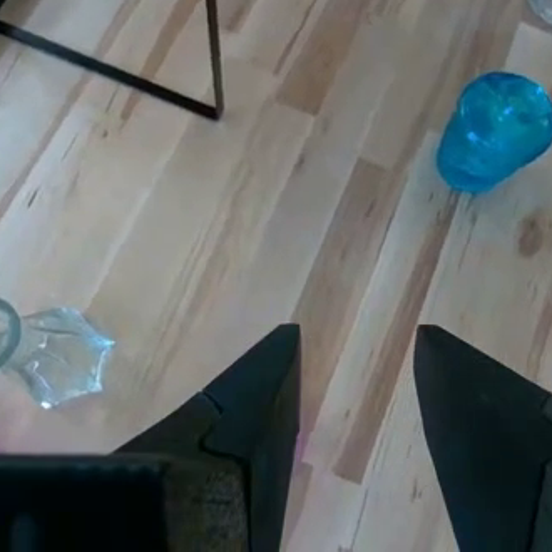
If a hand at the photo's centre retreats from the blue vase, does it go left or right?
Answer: Left
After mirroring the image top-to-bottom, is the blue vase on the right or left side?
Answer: Right
